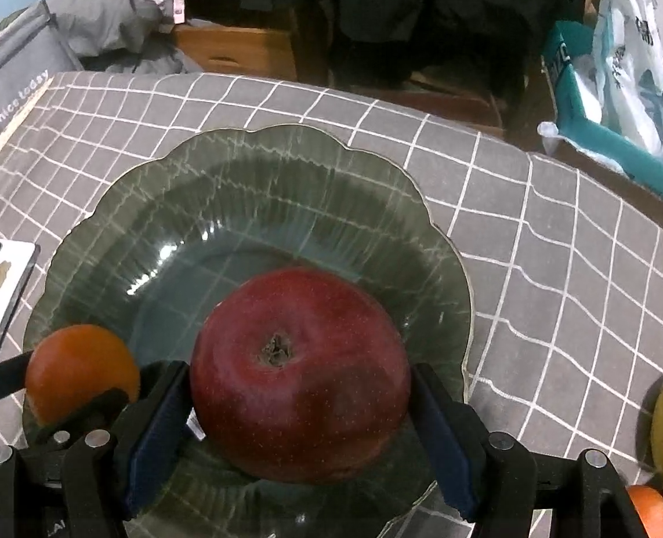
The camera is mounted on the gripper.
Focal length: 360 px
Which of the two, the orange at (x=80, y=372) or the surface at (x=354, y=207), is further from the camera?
the surface at (x=354, y=207)
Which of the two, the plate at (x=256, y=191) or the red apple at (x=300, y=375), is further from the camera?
the plate
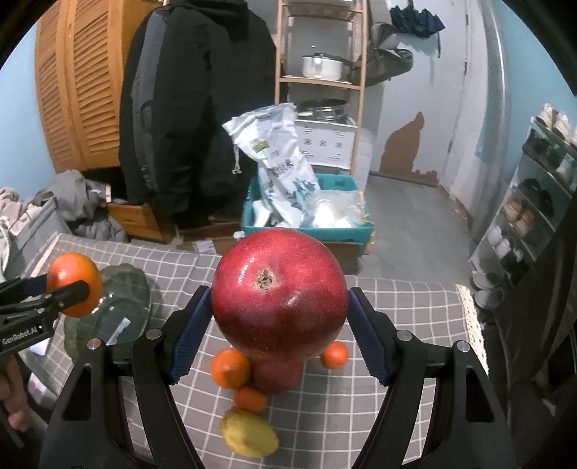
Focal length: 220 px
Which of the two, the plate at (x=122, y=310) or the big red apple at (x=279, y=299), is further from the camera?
the plate
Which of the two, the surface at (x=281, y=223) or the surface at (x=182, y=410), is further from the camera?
the surface at (x=281, y=223)
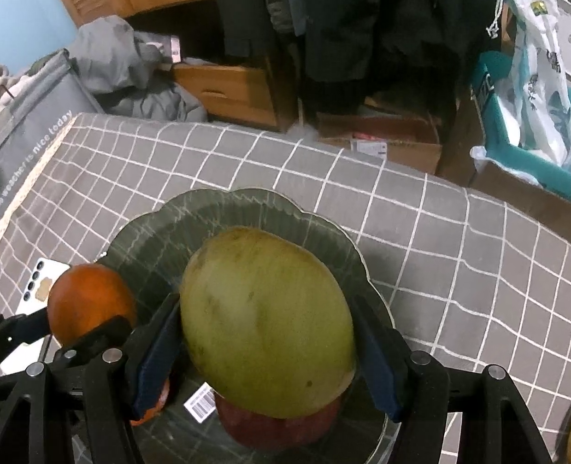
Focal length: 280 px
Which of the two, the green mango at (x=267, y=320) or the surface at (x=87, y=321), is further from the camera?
the surface at (x=87, y=321)
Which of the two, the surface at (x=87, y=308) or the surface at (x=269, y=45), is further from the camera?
the surface at (x=269, y=45)
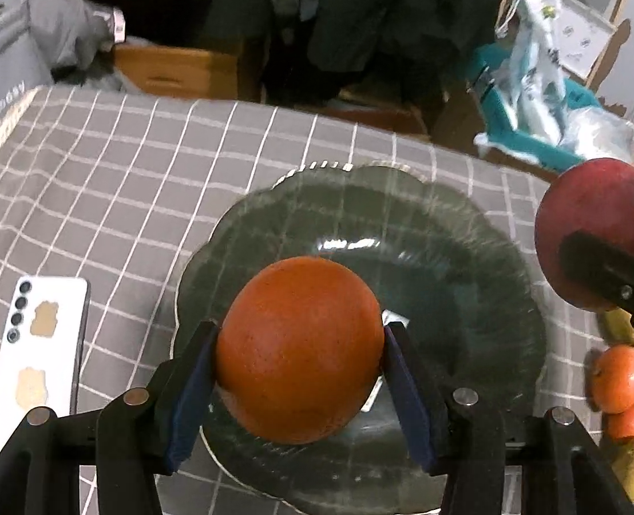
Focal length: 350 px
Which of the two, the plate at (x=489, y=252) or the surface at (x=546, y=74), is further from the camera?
the surface at (x=546, y=74)
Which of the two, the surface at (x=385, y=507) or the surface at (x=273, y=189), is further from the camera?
the surface at (x=273, y=189)
